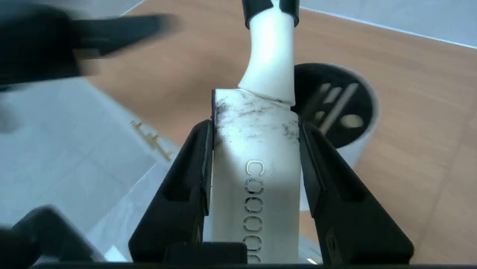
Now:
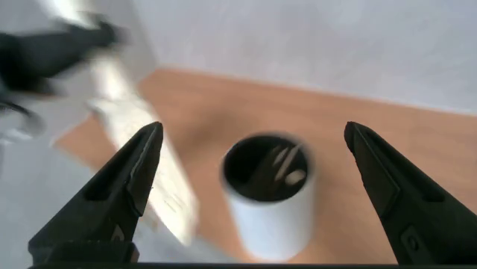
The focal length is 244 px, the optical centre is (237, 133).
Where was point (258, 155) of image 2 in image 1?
[305, 90]
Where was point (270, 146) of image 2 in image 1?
[319, 81]
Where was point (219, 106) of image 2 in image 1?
[245, 33]
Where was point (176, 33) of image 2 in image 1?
out of view
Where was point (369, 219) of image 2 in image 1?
[412, 177]
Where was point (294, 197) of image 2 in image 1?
[352, 145]
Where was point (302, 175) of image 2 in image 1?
[360, 122]
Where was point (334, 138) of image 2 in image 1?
[380, 83]
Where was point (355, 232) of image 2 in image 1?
[394, 189]
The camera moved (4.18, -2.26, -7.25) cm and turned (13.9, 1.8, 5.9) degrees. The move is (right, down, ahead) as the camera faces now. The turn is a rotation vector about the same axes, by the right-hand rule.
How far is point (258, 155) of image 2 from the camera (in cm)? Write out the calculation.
In image 1: (305, 90)
Lens distortion: small
Corrected for the turn = (305, 90) rotated by (-13.9, -1.8, -5.9) degrees = (294, 143)
Parallax in x = 294 - 258 = 36 px
Pixels from centre = 294 - 237 = 57 px
Depth = (focal length * move right - pixels from centre * move ahead) / parallax = (244 * 4.18 - 57 * (-7.25)) / 36 = (1019.92 - (-413.25)) / 36 = 1433.17 / 36 = 39.8 cm
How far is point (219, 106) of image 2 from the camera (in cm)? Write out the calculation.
In image 1: (245, 33)
Lens distortion: small
Corrected for the turn = (245, 33) rotated by (-13.9, -1.8, -5.9) degrees = (230, 97)
Parallax in x = 230 - 219 = 11 px
Pixels from centre = 230 - 237 = -7 px
Depth = (focal length * move right - pixels from centre * move ahead) / parallax = (244 * 4.18 - (-7) * (-7.25)) / 11 = (1019.92 - 50.75) / 11 = 969.17 / 11 = 88.1 cm
